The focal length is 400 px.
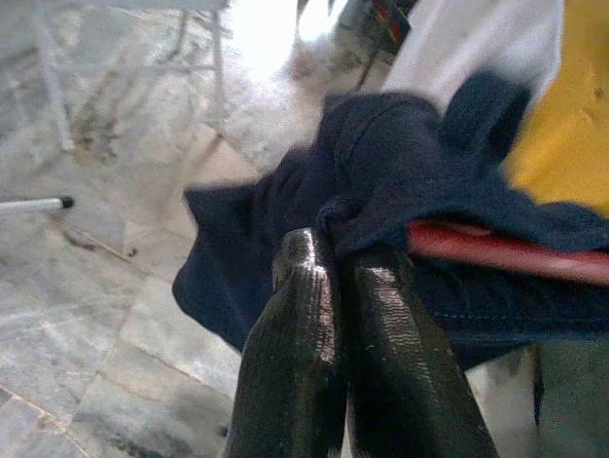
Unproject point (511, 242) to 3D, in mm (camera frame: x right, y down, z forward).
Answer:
(53, 3, 101)

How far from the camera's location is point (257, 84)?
4.401 ft

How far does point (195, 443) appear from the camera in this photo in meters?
0.714

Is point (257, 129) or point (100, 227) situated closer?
point (100, 227)

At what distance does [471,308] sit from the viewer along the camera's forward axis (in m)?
0.102

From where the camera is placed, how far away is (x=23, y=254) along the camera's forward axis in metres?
0.802

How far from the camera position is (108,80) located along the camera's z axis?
1117mm

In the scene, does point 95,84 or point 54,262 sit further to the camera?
point 95,84

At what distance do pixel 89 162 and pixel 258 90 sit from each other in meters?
0.603

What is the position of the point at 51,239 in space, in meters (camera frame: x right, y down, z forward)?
(-0.531, 0.021, 0.833)

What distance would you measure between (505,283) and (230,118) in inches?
46.62

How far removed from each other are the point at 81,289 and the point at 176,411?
30.9 centimetres

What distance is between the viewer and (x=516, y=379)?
967 mm

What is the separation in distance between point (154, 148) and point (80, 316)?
18.26 inches

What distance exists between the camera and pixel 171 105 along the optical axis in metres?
1.142

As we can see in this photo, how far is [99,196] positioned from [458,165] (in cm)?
96.8

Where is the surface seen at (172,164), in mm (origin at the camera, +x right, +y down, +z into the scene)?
(-340, -167, 1028)

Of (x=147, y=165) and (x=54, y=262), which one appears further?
(x=147, y=165)

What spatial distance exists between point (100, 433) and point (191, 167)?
2.061 ft

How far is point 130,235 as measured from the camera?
0.887 meters

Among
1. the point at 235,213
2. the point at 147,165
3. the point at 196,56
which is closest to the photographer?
the point at 235,213

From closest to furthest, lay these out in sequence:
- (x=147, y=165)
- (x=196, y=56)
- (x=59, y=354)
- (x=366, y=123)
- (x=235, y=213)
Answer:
(x=366, y=123) → (x=235, y=213) → (x=59, y=354) → (x=147, y=165) → (x=196, y=56)

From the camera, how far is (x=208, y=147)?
1104 millimetres
